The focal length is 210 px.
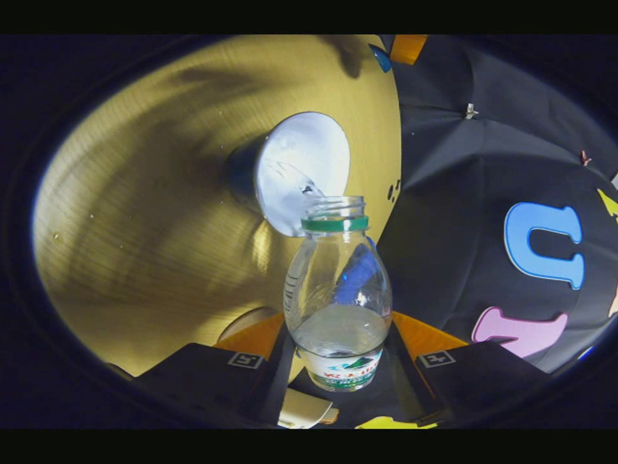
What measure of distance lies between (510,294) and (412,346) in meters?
0.493

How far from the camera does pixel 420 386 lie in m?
0.050

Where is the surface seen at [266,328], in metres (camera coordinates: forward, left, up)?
(0.113, 0.027, -0.064)

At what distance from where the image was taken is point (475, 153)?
1.610ft

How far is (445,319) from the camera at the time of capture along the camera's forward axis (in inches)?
15.16

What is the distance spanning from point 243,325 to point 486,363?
0.567 feet

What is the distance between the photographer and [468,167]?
50.4 cm

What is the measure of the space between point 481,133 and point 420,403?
2.635ft

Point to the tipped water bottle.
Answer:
(337, 290)

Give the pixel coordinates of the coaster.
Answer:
(250,320)

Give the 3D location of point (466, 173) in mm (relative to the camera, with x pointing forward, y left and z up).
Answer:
(507, -481, 229)

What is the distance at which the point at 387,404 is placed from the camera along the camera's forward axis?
11.58 inches

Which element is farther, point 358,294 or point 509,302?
point 509,302

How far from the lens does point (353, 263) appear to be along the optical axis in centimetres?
9.9

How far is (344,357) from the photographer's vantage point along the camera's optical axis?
0.094 metres

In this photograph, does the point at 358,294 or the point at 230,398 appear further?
the point at 358,294

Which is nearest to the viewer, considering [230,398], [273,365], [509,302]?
[230,398]

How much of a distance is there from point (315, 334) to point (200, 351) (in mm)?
60

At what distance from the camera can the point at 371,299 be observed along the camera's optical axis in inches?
3.82

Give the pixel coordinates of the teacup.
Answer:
(295,171)
